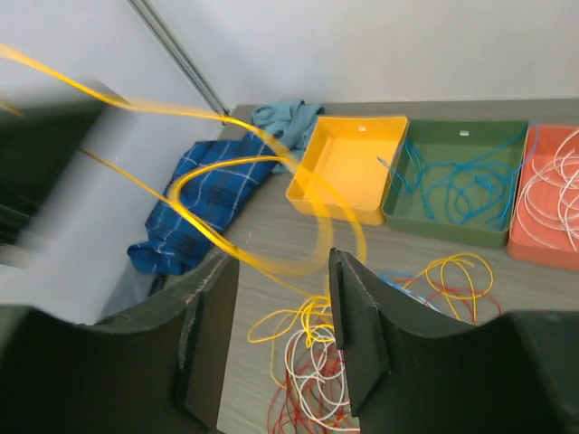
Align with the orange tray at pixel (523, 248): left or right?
Right
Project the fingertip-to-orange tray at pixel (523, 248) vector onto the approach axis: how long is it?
187 mm
